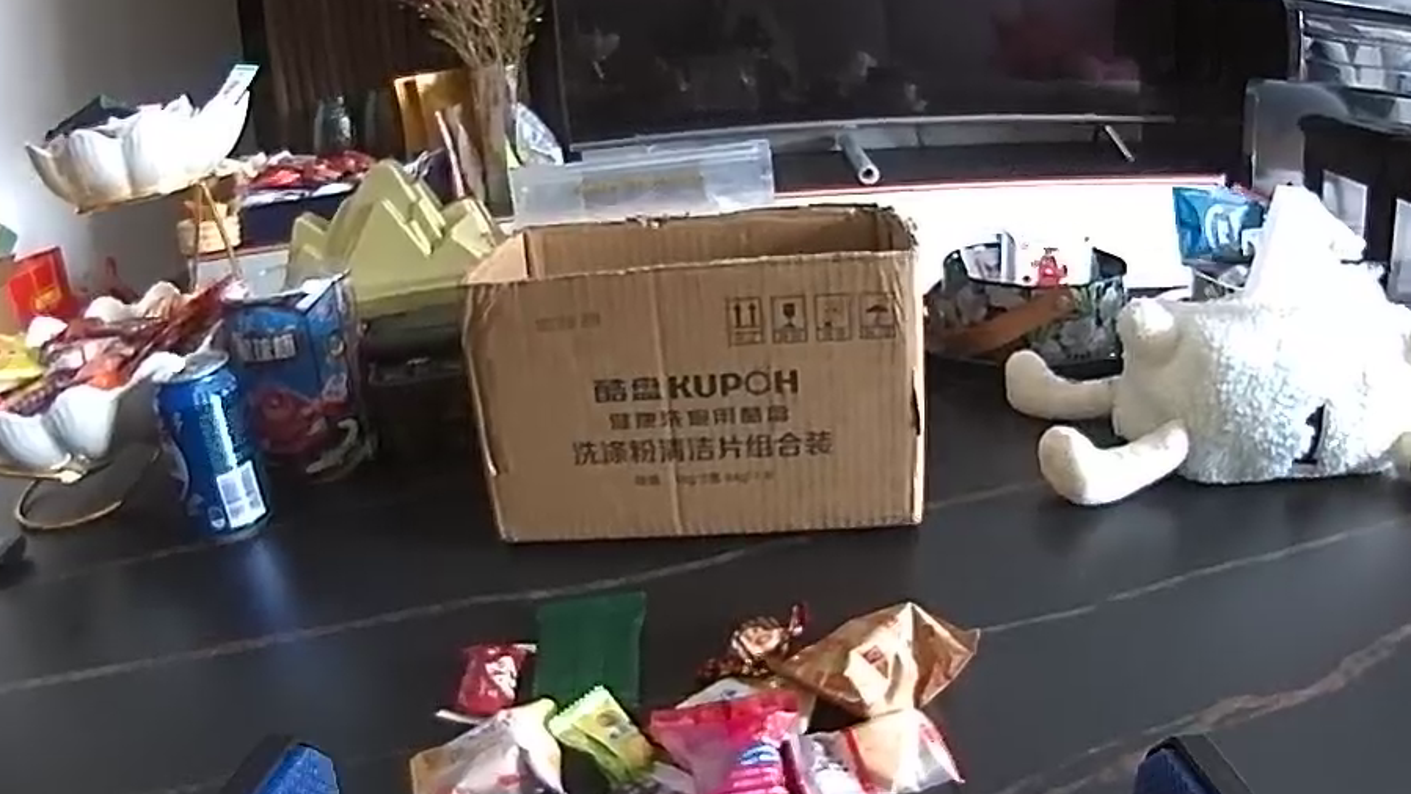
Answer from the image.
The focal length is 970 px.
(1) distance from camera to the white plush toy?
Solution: 50.2cm
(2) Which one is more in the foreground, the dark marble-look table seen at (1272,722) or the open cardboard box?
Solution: the dark marble-look table
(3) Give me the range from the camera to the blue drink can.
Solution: 54.4cm
